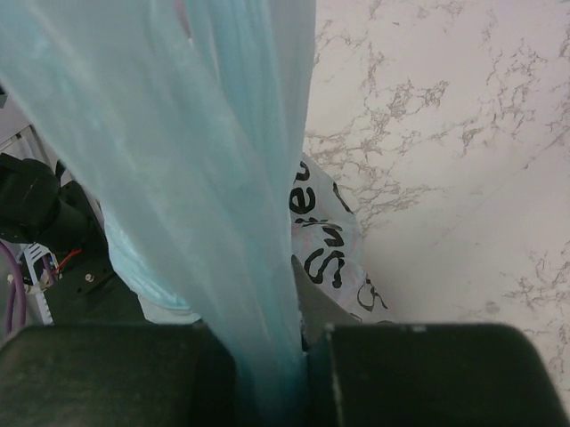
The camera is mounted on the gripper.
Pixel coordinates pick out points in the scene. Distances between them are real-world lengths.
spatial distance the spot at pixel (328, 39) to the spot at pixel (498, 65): 25.6cm
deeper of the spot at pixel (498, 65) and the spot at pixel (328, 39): the spot at pixel (328, 39)
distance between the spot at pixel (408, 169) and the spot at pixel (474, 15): 29.4cm
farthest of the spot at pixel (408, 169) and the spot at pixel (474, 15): the spot at pixel (474, 15)
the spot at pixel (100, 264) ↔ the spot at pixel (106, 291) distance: 3.9cm
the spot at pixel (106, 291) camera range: 44.3cm
